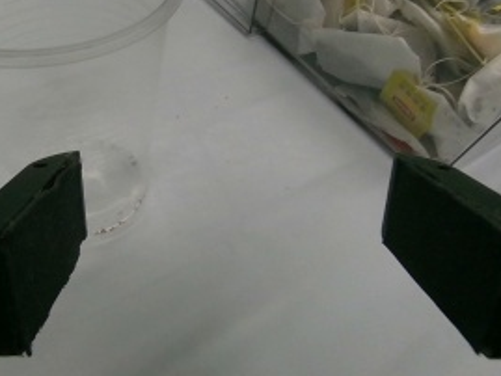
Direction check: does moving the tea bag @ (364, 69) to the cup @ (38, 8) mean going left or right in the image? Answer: left
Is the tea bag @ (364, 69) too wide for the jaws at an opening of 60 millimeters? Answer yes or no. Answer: no
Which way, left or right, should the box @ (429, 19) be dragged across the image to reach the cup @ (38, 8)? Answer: left
